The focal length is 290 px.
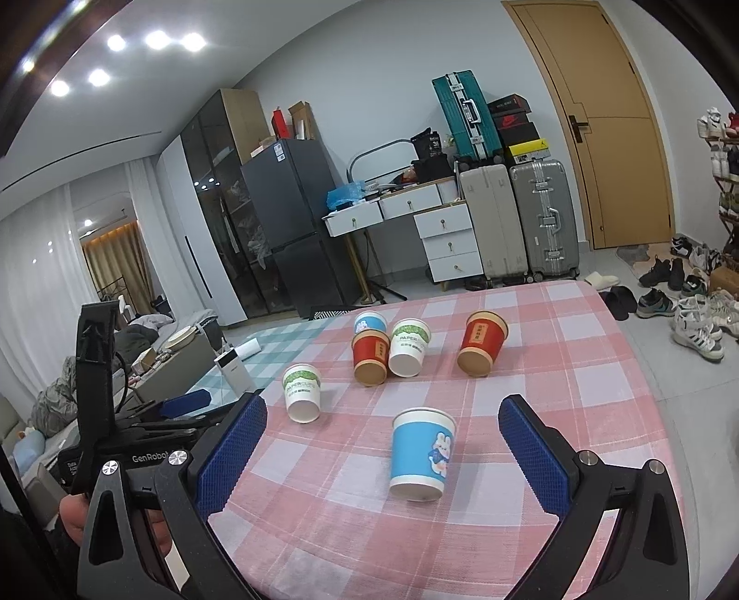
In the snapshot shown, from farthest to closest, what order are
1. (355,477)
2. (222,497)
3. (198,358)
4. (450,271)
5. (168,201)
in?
(168,201) → (450,271) → (198,358) → (355,477) → (222,497)

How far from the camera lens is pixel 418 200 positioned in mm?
1683

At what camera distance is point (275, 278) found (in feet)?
8.252

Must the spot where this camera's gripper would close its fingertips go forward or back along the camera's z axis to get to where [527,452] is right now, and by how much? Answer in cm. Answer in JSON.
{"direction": "back", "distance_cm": 4.6}

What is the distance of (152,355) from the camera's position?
0.983 m

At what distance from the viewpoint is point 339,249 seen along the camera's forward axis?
221.4 cm

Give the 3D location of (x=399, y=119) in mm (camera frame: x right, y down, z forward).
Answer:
(136, -1591, 1844)

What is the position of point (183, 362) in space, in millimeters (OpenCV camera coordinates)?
(-874, 189, 1014)

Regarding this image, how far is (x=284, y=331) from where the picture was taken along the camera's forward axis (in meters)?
1.184

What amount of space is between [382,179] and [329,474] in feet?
7.254

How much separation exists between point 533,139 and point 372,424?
6.089 ft

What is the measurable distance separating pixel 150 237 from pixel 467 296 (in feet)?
11.328

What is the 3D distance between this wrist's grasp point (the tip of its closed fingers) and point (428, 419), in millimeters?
170

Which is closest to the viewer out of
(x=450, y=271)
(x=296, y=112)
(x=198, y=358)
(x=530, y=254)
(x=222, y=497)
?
(x=222, y=497)

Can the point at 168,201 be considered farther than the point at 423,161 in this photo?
Yes

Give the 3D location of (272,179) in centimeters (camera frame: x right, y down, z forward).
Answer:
(-85.5, -108.9, 189.5)

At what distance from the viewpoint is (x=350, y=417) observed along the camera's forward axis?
0.421m

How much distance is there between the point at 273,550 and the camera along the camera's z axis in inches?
8.90

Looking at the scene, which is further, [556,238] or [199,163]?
[199,163]

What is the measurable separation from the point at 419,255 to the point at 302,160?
4.110ft

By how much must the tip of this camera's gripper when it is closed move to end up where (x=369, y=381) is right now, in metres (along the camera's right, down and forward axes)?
(-0.022, 0.067, 0.340)

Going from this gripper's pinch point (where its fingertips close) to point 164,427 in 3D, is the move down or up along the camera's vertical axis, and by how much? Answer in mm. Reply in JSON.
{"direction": "down", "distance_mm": 30}

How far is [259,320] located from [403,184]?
2015 mm

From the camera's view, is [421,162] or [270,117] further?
[270,117]

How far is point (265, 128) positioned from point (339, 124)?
0.843 meters

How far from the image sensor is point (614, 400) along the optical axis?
0.255 m

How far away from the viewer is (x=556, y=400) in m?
0.304
